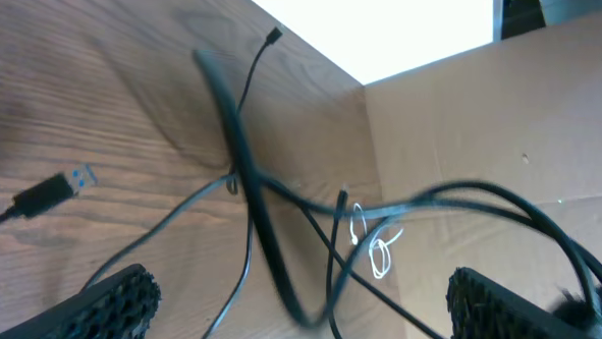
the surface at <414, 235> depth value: 90.7 cm
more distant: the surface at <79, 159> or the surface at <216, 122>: The surface at <216, 122>
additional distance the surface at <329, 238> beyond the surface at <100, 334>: 52.5 cm
